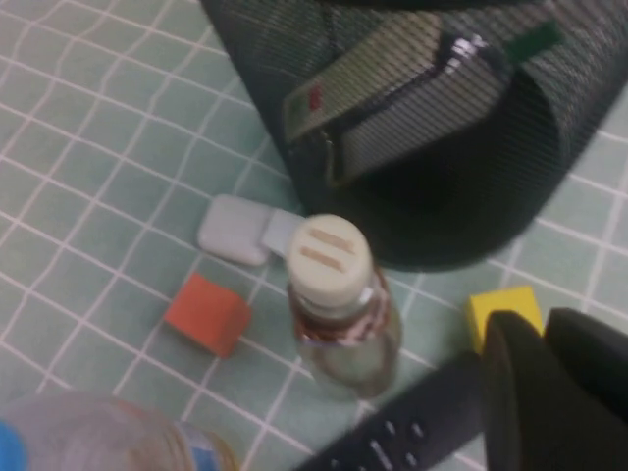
Point (53, 314) appears at a camera distance of 0.375m.
Point (414, 341) is at a depth of 0.335m.
From the viewpoint of this photo, the basket at pixel (442, 206) is 0.289m away.
A string stretched from the basket at pixel (442, 206) to the small bottle at pixel (345, 319) would measure 0.094m.
Seen from the camera, the small bottle at pixel (345, 319) lies at a depth of 0.225m.
Between point (571, 204) and point (83, 54), the one more in the foreground is point (571, 204).
Looking at point (601, 214) and point (78, 164), what sits nearer the lens is point (601, 214).
Point (206, 386) sits 0.346m from the camera.
